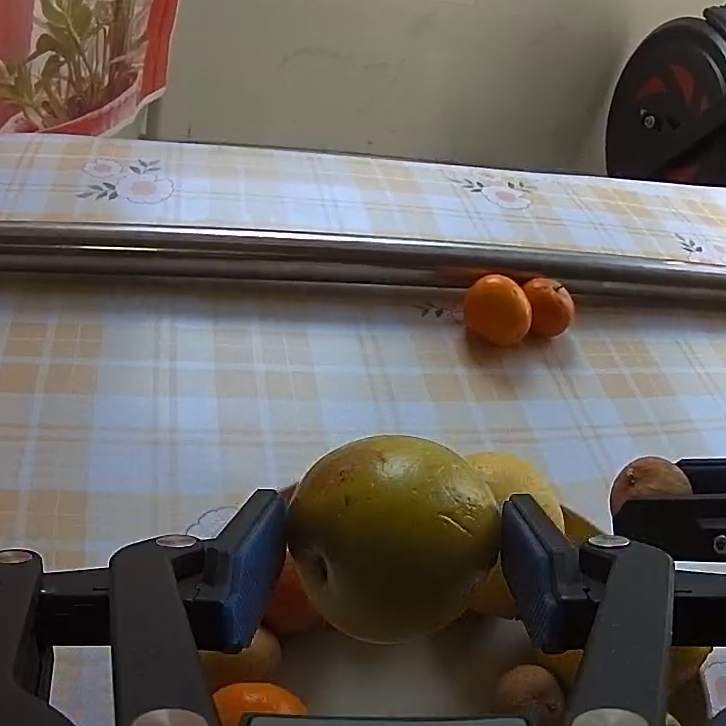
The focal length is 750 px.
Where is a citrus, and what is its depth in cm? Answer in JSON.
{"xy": [392, 536], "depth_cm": 13.3}
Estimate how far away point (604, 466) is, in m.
0.364
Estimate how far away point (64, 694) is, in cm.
21.6
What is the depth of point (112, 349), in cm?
35.0
